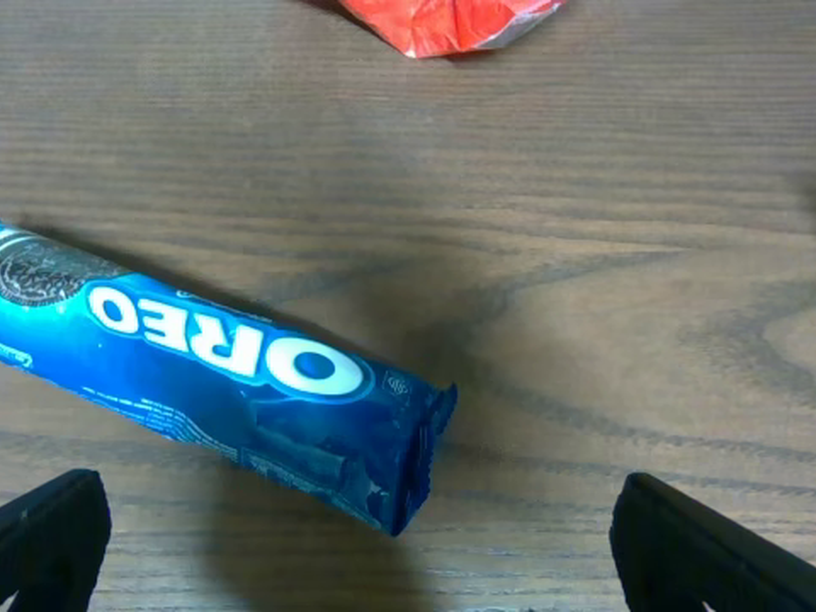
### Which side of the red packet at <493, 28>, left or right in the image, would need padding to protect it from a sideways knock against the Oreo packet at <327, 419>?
Left

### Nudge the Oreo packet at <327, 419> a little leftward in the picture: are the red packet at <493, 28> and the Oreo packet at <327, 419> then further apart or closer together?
Further apart

